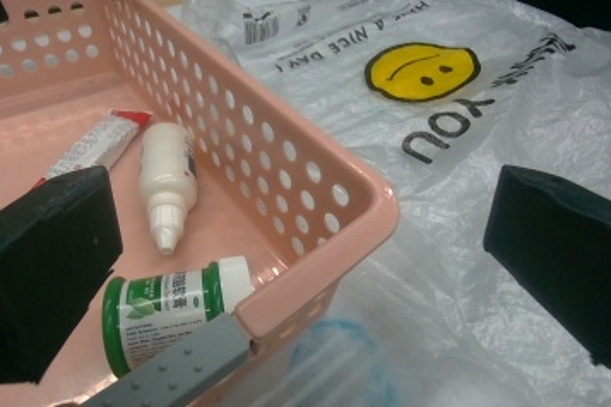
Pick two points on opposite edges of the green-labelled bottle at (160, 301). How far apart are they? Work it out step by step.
Real size ≈ 5.6 cm
Endpoints: (103, 336), (237, 257)
Size in pixels = √((237 − 103)² + (336 − 257)²) = 156 px
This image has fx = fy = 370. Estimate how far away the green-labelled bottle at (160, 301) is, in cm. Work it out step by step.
Distance from the camera = focal length × real size / size in pixels = 370 × 5.6 / 156 = 13.3 cm
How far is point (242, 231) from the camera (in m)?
0.207
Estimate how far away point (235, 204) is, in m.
0.217
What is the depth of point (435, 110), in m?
0.296
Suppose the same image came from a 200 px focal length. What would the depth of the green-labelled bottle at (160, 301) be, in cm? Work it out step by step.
Distance from the camera = focal length × real size / size in pixels = 200 × 5.6 / 156 = 7.2 cm
